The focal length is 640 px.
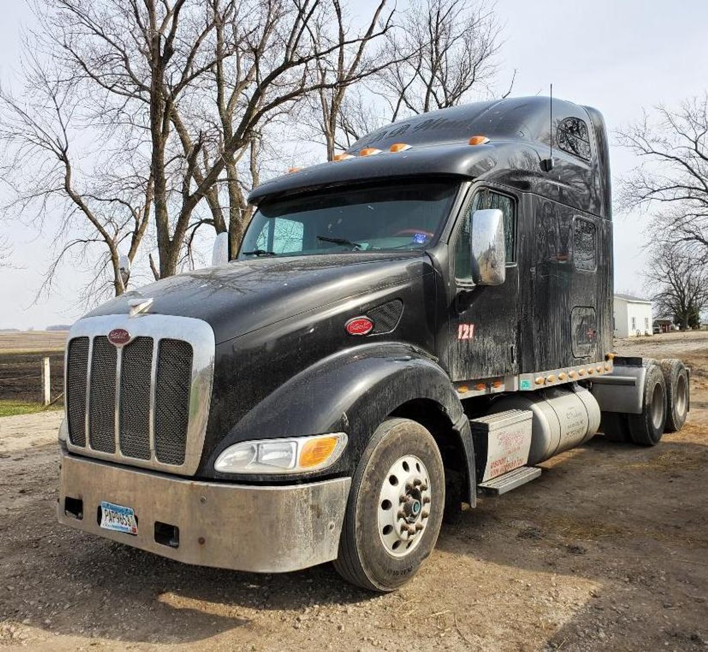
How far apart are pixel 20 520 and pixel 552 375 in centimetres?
474

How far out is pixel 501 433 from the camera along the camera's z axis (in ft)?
16.1

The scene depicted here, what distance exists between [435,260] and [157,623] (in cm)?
277

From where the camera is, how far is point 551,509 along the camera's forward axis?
545cm

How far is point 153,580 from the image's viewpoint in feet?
13.1

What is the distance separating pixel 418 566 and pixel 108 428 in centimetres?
199

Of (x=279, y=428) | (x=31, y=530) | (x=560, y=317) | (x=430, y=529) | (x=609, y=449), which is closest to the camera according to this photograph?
(x=279, y=428)

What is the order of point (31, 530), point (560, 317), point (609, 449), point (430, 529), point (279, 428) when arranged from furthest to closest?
point (609, 449)
point (560, 317)
point (31, 530)
point (430, 529)
point (279, 428)

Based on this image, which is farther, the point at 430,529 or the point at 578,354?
the point at 578,354

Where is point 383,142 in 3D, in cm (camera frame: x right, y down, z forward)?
(28, -174, 610)

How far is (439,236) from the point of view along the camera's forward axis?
14.8ft

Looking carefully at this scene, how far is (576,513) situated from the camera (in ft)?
17.5

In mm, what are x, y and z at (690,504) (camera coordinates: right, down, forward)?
(2914, 1543, 5570)

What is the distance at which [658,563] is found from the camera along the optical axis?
418 centimetres

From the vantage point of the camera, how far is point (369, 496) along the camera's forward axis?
3.52 m

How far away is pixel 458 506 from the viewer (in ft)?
15.4

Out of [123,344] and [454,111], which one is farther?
[454,111]

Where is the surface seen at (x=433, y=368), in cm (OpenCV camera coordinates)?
(51, 27, 409)

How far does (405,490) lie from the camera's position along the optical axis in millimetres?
3768

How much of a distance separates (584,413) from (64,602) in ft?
16.5

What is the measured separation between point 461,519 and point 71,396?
3085 mm

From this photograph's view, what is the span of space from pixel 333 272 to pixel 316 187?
4.53 ft

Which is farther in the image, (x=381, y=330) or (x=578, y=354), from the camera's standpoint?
(x=578, y=354)
